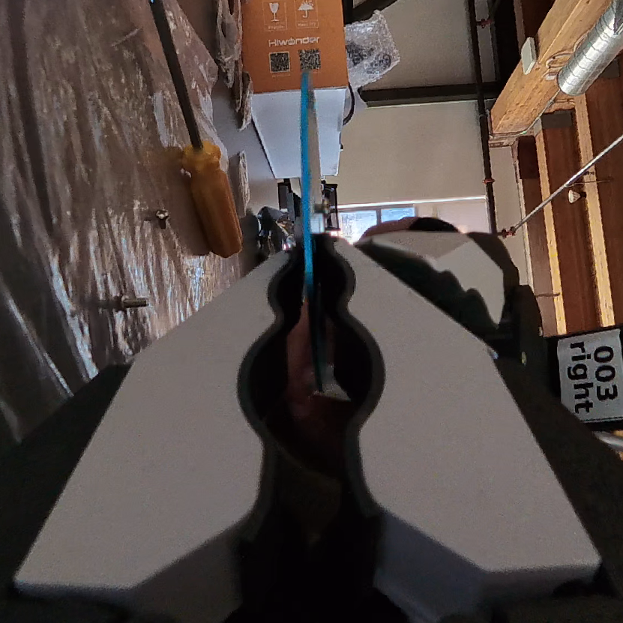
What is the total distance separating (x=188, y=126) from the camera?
0.804 feet

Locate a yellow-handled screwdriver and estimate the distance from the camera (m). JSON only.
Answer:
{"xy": [200, 160], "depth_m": 0.256}

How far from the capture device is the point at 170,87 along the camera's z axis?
0.794 ft

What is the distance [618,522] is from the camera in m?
0.070

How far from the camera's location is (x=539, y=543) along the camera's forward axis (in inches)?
2.69

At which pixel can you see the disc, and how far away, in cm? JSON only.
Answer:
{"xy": [309, 160], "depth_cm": 12.3}
